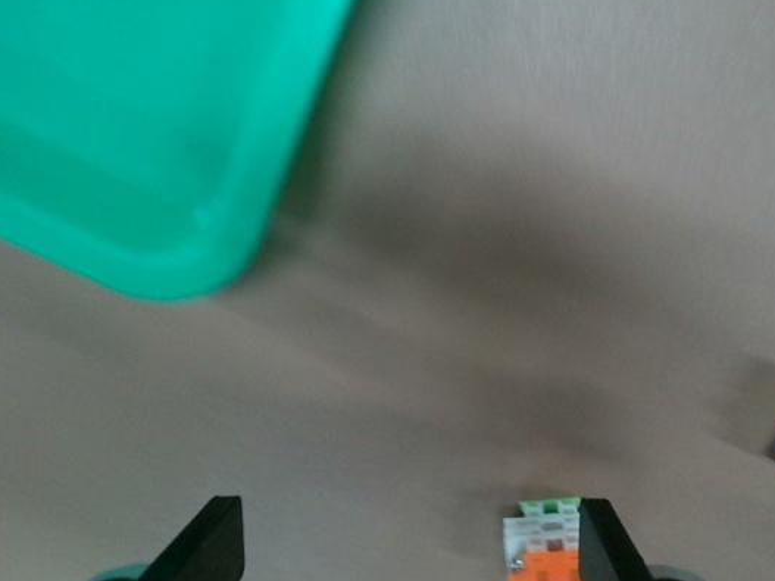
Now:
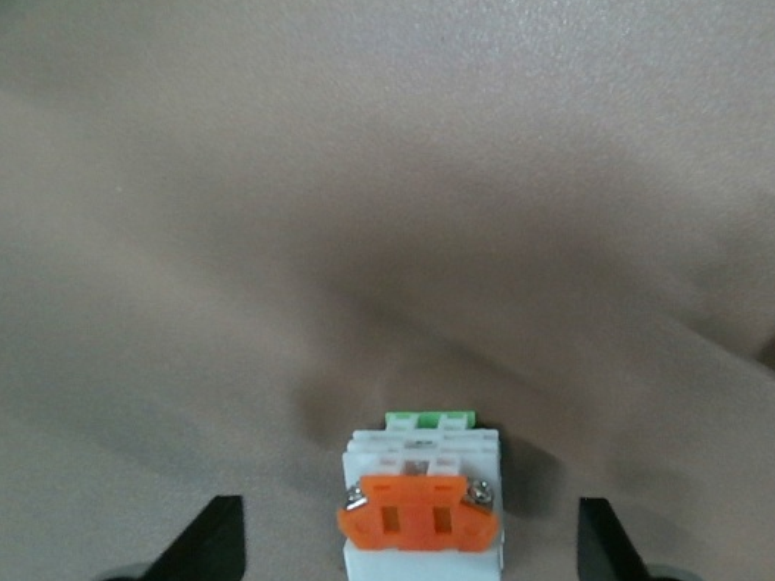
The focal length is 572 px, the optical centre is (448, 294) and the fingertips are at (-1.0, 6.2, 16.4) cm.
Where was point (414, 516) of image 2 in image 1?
[557, 575]
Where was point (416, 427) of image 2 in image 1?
[544, 512]
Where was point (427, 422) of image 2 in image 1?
[550, 508]
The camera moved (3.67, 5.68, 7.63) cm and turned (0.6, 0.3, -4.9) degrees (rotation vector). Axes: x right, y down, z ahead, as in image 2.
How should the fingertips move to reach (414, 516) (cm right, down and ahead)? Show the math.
Match in image 1: (557, 575)
Lens distortion: small
Corrected for the turn = (557, 575) rotated by (-0.6, -0.3, 4.9) degrees = (530, 590)
Shift in x = 530 - 414 = 116 px
Pixels from centre = 530 - 448 = 82 px
Depth = (focal length * move right - pixels from centre * move ahead) / shift = (572 * 3.67 - 82 * 7.63) / 116 = (2099.24 - 625.66) / 116 = 1473.58 / 116 = 12.7 cm
Right of the camera = (x - centre x) * depth / focal length = (414 - 448) * 12.7 / 572 = -0.8 cm
Down from the camera = (y - centre y) * depth / focal length = (516 - 294) * 12.7 / 572 = 4.9 cm
From the fingertips = (right, down, depth) - fingertips = (-0.8, 4.9, 12.7) - (-1.0, 6.2, 16.4) = (0.2, -1.3, -3.7) cm
Is that point where the fingertips would close? maybe
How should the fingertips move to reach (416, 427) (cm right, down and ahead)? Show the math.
Match in image 1: (544, 512)
Lens distortion: small
Corrected for the turn = (544, 512) rotated by (-0.6, -0.3, 4.9) degrees = (522, 526)
Shift in x = 522 - 416 = 106 px
Pixels from centre = 522 - 448 = 74 px
Depth = (focal length * move right - pixels from centre * move ahead) / shift = (572 * 3.67 - 74 * 7.63) / 106 = (2099.24 - 564.62) / 106 = 1534.62 / 106 = 14.5 cm
Right of the camera = (x - centre x) * depth / focal length = (416 - 448) * 14.5 / 572 = -0.8 cm
Down from the camera = (y - centre y) * depth / focal length = (427 - 294) * 14.5 / 572 = 3.4 cm
From the fingertips = (right, down, depth) - fingertips = (-0.8, 3.4, 14.5) - (-1.0, 6.2, 16.4) = (0.2, -2.8, -1.9) cm
Is that point where the fingertips would close? no
